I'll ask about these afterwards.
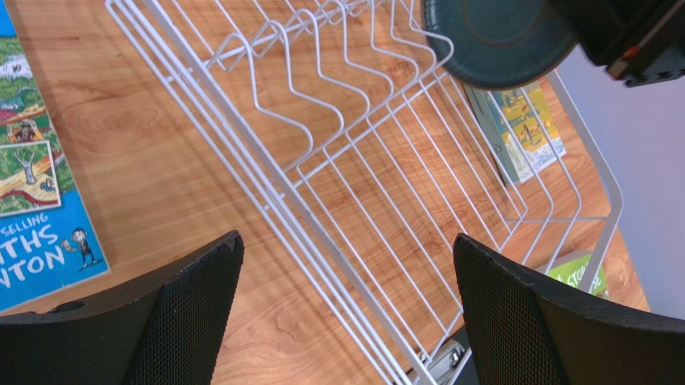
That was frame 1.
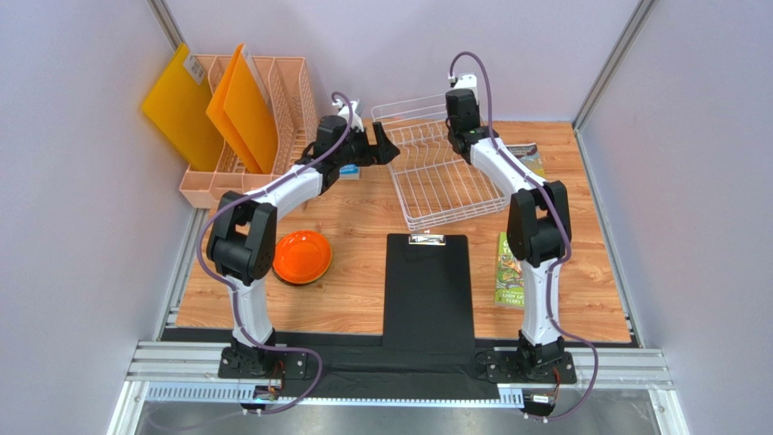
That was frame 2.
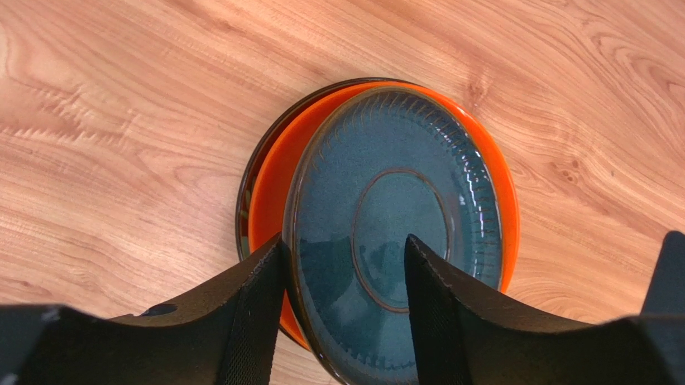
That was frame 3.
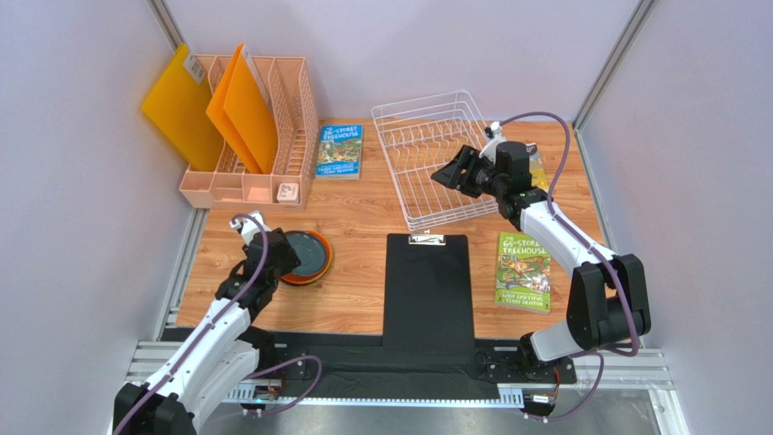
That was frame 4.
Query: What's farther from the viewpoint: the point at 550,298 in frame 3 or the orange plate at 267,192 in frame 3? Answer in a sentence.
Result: Out of the point at 550,298 in frame 3 and the orange plate at 267,192 in frame 3, the one further from the camera is the point at 550,298 in frame 3.
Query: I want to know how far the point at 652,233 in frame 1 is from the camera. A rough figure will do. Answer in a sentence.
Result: The point at 652,233 in frame 1 appears at a camera distance of 23 inches.
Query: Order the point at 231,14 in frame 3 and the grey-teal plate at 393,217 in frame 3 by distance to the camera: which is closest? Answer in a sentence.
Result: Looking at the point at 231,14 in frame 3 and the grey-teal plate at 393,217 in frame 3, the camera sits closer to the grey-teal plate at 393,217 in frame 3.
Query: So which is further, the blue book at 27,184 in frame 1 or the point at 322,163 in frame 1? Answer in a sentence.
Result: Of the blue book at 27,184 in frame 1 and the point at 322,163 in frame 1, the one with the larger depth is the point at 322,163 in frame 1.
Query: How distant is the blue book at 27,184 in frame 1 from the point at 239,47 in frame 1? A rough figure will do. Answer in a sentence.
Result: The direct distance between the point at 239,47 in frame 1 and the blue book at 27,184 in frame 1 works out to 7 inches.
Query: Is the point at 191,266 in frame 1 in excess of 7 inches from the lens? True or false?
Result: false
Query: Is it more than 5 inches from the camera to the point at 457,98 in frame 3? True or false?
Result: true
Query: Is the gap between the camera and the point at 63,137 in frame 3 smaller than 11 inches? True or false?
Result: true
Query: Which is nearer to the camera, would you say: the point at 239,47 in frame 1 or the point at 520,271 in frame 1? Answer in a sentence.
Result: Checking the point at 239,47 in frame 1 against the point at 520,271 in frame 1, the one with less depth is the point at 520,271 in frame 1.
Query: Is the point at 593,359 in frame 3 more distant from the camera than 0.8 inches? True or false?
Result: true
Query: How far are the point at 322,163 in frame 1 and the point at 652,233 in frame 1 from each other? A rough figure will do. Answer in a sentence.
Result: The distance of the point at 322,163 in frame 1 from the point at 652,233 in frame 1 is about 24 inches.
